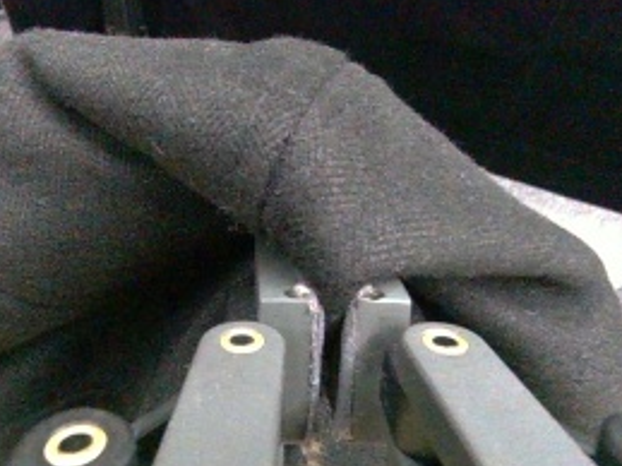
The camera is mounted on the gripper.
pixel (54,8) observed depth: 1301 millimetres
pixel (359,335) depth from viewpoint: 85 millimetres
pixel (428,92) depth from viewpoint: 1354 millimetres
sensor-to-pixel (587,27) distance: 1119 millimetres
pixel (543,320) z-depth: 93 millimetres
